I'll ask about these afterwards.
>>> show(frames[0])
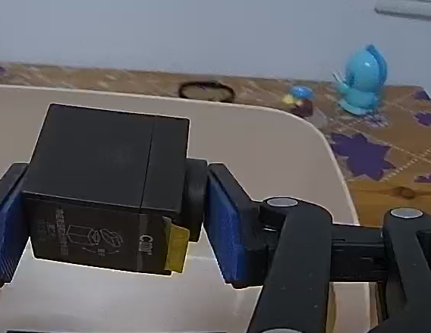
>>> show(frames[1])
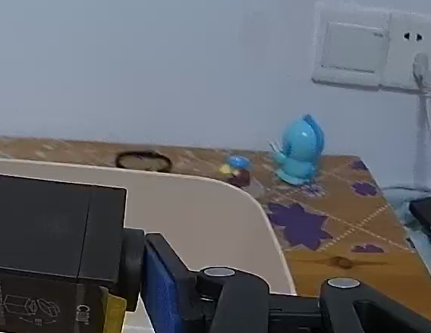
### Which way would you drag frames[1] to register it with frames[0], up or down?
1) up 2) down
1

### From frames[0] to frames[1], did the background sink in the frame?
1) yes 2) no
1

